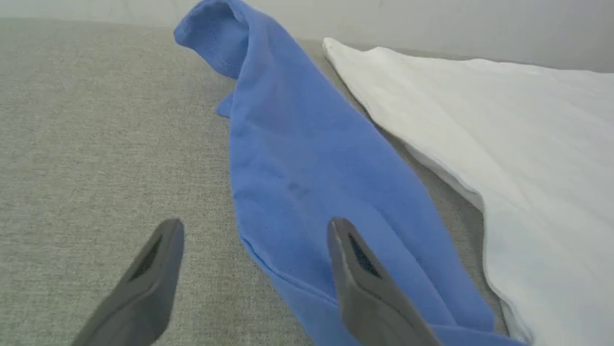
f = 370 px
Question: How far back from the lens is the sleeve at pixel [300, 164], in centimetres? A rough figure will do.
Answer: It's about 17 cm away.

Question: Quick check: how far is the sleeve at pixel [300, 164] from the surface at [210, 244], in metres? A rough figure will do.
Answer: ~0.06 m

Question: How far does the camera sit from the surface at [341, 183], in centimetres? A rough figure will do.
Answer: It's 18 cm away.

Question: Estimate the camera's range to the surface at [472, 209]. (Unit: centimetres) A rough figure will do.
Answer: Maybe 21 cm.

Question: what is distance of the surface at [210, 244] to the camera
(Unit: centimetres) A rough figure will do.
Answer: That's 16 cm.

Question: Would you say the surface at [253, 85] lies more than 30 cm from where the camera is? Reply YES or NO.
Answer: NO

